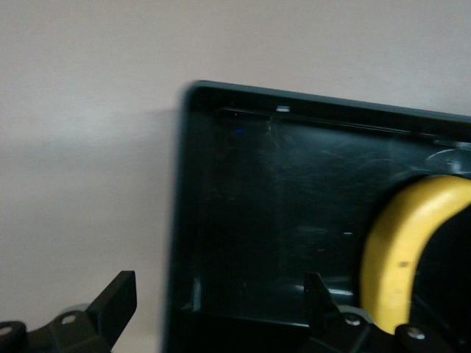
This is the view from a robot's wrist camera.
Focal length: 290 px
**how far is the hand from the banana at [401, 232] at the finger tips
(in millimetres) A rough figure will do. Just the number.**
177

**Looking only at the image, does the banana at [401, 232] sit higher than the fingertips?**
yes

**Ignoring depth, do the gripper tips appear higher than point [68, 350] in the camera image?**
yes

